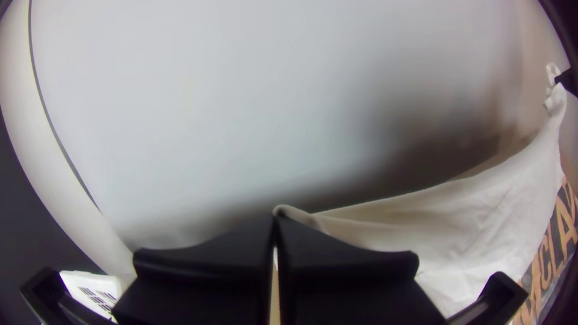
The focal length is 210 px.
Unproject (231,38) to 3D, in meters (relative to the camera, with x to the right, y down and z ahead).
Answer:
(-0.076, -0.225, 0.310)

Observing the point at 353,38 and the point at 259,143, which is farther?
the point at 259,143

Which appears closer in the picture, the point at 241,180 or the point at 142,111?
the point at 142,111

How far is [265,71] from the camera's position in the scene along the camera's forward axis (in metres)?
0.349

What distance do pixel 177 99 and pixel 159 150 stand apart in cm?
13.4

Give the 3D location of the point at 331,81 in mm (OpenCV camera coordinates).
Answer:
(109, -163, 364)

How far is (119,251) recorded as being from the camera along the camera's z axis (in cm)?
64.8

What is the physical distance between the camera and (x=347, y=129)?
421 millimetres

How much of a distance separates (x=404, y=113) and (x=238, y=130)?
1.240 ft

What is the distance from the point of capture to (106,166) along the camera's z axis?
437 millimetres

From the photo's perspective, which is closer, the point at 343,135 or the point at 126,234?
the point at 343,135

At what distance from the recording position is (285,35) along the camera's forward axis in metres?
0.313

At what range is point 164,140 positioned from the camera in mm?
410

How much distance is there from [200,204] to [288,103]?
0.337m

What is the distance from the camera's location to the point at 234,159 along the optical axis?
446mm

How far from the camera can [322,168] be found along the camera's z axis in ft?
1.542

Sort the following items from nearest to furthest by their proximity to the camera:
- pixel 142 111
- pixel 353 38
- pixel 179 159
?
pixel 353 38, pixel 142 111, pixel 179 159

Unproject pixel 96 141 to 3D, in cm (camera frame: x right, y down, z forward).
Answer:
(-46.6, -6.5, 39.4)

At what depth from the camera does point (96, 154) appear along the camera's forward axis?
0.413 metres

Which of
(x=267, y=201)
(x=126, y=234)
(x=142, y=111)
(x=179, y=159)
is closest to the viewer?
(x=142, y=111)

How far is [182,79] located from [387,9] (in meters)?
0.429

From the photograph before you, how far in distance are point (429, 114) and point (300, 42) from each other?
364mm

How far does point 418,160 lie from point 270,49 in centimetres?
47.2
